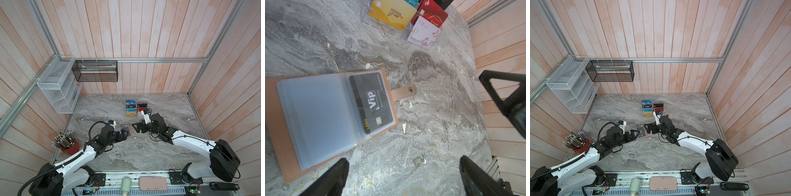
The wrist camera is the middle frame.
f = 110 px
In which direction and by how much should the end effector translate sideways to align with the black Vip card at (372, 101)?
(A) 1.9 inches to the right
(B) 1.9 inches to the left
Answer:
(B) 1.9 inches to the left
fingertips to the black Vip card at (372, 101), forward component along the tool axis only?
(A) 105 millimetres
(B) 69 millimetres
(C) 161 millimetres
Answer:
(A) 105 millimetres
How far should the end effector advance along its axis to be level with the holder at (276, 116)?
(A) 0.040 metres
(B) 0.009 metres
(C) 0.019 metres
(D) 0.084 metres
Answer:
(A) 0.040 metres
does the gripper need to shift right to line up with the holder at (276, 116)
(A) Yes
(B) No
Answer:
(B) No
